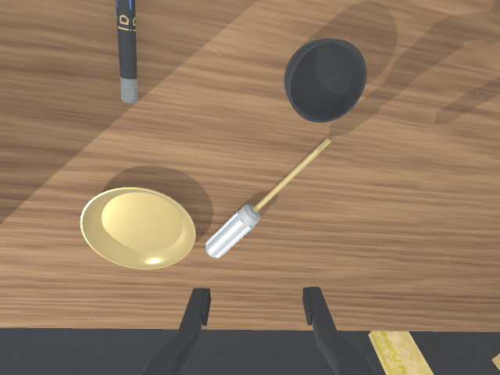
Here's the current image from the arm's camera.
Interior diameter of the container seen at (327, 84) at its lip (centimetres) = 4.2 cm
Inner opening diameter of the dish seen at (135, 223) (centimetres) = 8.2 cm
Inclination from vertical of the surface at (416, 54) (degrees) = 90 deg
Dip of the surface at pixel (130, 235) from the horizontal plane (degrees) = 0 deg
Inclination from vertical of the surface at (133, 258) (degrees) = 47 deg
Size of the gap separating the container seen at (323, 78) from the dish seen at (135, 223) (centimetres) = 10.4 cm
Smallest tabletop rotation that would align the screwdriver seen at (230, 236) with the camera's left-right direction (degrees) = 49 deg
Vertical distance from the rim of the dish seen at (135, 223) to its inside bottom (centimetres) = 1.0 cm
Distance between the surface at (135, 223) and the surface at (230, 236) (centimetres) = 7.7 cm
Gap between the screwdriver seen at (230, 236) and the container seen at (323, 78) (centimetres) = 1.6 cm
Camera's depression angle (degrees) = 56 deg
